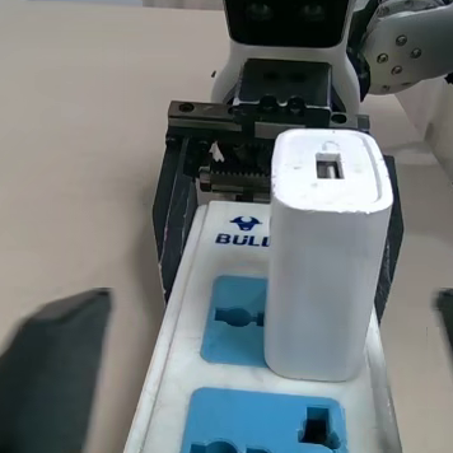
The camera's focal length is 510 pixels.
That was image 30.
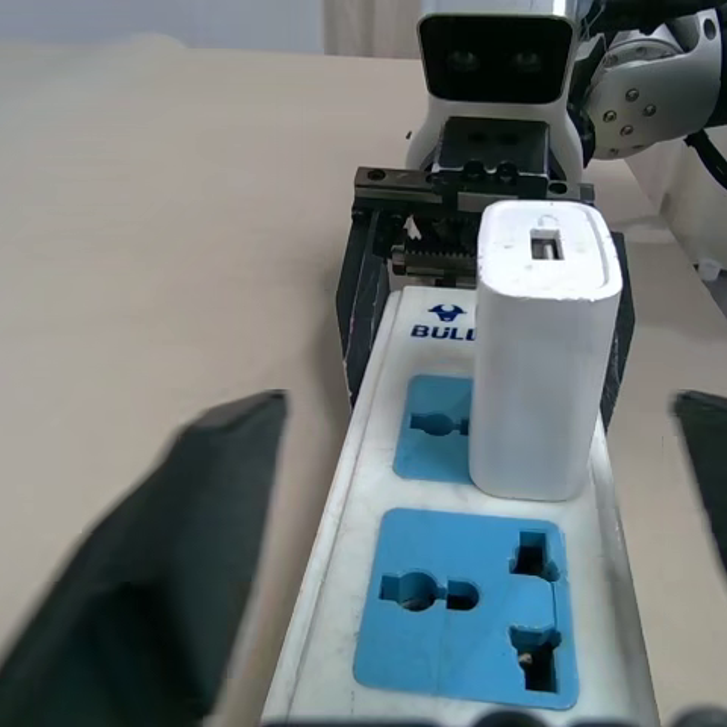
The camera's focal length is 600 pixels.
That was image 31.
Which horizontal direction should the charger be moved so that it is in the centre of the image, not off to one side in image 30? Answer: left
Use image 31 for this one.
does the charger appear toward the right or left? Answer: right
